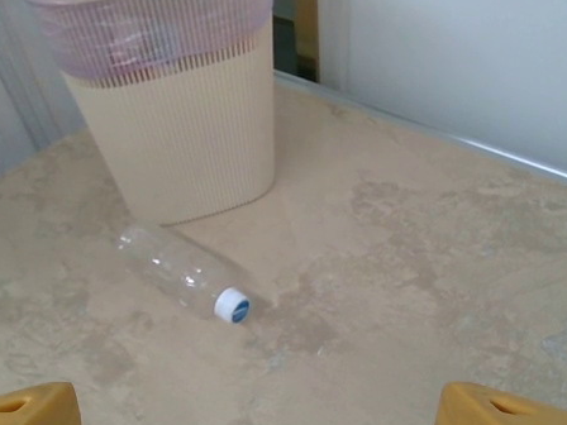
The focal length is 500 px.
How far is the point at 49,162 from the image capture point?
0.741m

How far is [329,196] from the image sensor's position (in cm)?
63.1

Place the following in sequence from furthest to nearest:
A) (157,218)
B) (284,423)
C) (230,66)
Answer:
(157,218)
(230,66)
(284,423)

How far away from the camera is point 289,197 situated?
63.7 centimetres

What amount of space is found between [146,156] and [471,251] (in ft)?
1.199

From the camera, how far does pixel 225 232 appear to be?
0.599 m

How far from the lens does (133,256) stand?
20.70 inches

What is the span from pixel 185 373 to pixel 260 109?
0.291m

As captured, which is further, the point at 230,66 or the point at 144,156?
the point at 144,156

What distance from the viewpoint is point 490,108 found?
737mm

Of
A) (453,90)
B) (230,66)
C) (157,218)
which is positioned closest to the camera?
(230,66)

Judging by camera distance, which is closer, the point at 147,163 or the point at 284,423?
the point at 284,423

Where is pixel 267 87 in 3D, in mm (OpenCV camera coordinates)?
(-18, -137, 552)

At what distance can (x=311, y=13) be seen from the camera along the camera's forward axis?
2.836 ft

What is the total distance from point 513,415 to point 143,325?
18.61 inches

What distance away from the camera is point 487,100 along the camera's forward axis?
0.732 meters

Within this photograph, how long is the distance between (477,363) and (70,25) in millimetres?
462

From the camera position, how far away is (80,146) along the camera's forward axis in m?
0.767

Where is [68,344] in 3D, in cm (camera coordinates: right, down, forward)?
(-22.0, 13.6, 49.4)

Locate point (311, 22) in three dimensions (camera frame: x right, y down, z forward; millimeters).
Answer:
(48, -330, 875)

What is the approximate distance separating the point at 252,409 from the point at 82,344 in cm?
19.2

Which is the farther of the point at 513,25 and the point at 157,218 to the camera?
the point at 513,25

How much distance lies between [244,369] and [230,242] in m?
0.170
